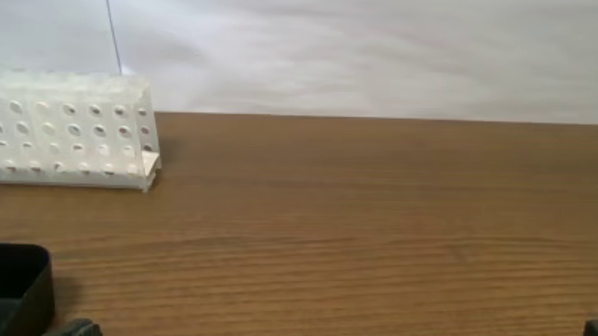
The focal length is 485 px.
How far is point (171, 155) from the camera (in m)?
0.51
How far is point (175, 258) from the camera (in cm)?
37.6
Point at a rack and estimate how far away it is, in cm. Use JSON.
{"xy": [43, 130], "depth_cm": 42.3}
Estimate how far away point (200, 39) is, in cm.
56.3
